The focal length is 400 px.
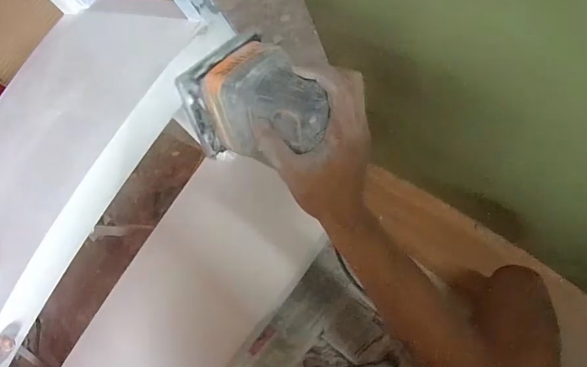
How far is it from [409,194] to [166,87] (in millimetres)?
634

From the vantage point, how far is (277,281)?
0.730 metres

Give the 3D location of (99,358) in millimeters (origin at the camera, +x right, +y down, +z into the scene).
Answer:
(-426, 389, 762)

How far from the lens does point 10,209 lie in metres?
0.344

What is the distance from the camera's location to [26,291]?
0.303 m

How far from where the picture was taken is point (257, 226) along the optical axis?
0.770 meters

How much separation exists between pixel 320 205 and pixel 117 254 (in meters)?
0.998

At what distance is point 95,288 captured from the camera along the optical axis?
112.6cm

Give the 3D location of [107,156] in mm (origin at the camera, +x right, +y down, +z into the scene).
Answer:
(-163, -26, 328)

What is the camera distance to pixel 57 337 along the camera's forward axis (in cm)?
110.4

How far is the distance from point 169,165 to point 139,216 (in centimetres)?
19.4

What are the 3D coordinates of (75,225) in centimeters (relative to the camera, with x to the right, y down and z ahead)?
(-19.7, 3.6, 32.7)

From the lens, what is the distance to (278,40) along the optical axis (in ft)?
4.544

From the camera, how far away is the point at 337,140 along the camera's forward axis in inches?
13.28

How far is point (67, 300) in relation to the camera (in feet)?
3.645
